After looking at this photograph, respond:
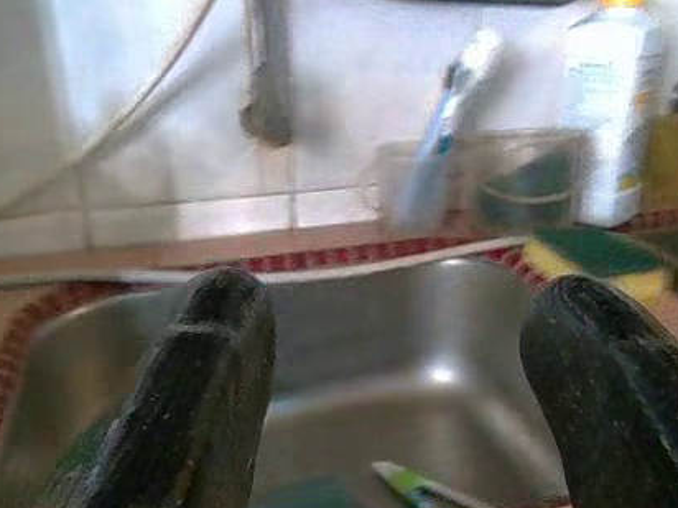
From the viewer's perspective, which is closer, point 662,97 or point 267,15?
point 267,15

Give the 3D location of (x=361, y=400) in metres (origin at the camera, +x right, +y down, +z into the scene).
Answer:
(0.021, 0.135, 0.616)

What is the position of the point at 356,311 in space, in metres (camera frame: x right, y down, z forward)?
(0.015, 0.051, 0.596)

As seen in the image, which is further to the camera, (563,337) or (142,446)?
(563,337)

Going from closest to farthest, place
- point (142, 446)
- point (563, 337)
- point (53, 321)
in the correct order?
point (142, 446)
point (563, 337)
point (53, 321)

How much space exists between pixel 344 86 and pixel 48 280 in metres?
0.307

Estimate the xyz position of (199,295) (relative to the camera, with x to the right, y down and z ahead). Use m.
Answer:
(-0.019, 0.006, 0.092)

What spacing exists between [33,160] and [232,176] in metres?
0.168

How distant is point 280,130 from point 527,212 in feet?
0.728

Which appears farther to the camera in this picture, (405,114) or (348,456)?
(405,114)

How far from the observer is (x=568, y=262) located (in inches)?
19.86

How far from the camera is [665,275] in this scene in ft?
1.633

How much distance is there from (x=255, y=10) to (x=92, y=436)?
1.739 ft

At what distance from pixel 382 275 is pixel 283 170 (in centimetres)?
14.0

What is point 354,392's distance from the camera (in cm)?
61.8

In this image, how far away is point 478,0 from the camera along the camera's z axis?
2.046 ft

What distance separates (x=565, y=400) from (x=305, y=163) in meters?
0.557

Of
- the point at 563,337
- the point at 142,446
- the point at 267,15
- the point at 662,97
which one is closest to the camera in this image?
the point at 142,446

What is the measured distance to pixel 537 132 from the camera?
646 millimetres

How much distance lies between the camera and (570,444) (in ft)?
0.289

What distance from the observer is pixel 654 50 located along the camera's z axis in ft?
1.937

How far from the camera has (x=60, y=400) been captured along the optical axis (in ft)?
1.600

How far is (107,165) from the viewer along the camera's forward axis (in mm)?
584
